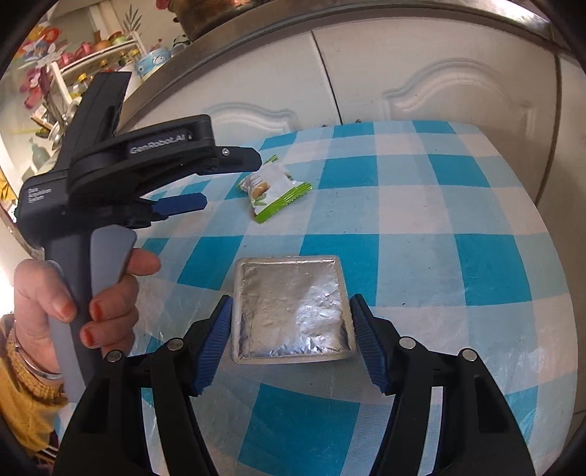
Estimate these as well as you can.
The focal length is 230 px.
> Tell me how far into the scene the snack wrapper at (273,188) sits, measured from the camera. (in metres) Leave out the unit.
0.198
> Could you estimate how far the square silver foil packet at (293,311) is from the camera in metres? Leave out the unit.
0.119
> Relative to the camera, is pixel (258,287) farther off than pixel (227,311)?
yes
